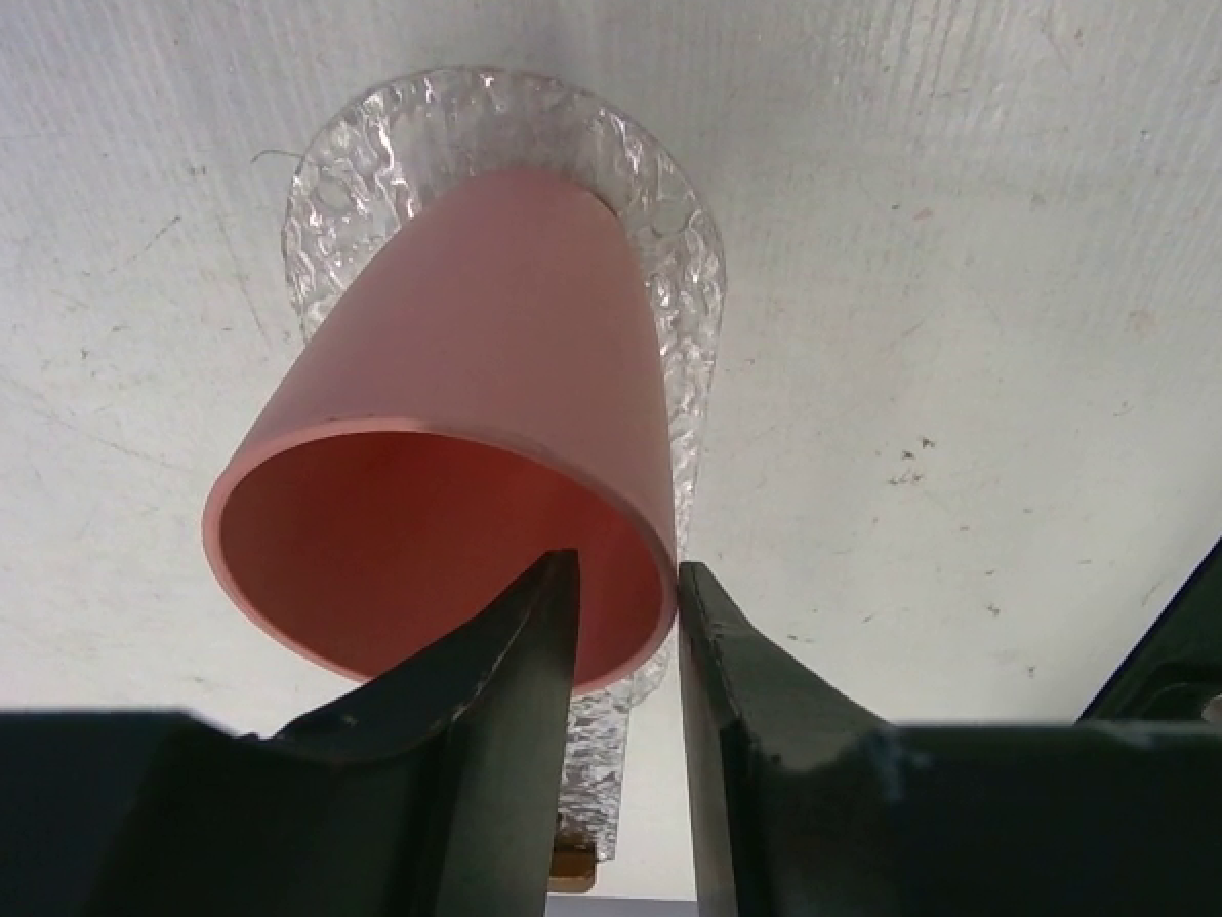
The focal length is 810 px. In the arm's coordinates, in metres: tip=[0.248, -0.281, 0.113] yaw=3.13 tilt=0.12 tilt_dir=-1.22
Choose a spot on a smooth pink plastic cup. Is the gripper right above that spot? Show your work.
Smooth pink plastic cup: pixel (462, 427)
Where the gripper would land: (627, 552)
Gap right in the picture ≈ -0.021 m
Gap up in the picture ≈ 0.046 m
Picture right, in the arm's axes = (cos(yaw), sin(yaw)) = (cos(3.13), sin(3.13)) = (-1.000, 0.012)
Picture up, in the arm's axes = (-sin(yaw), cos(yaw)) = (-0.012, -1.000)
Move = gap right × picture right + gap up × picture up = -0.021 × (-1.000, 0.012) + 0.046 × (-0.012, -1.000) = (0.020, -0.046) m
New position = tip + move = (0.248, -0.281) + (0.020, -0.046) = (0.268, -0.327) m
Distance to move = √(0.020² + (-0.046)²) = 0.050 m
Lined up (within 0.02 m)? 0.050 ≥ 0.02, so no
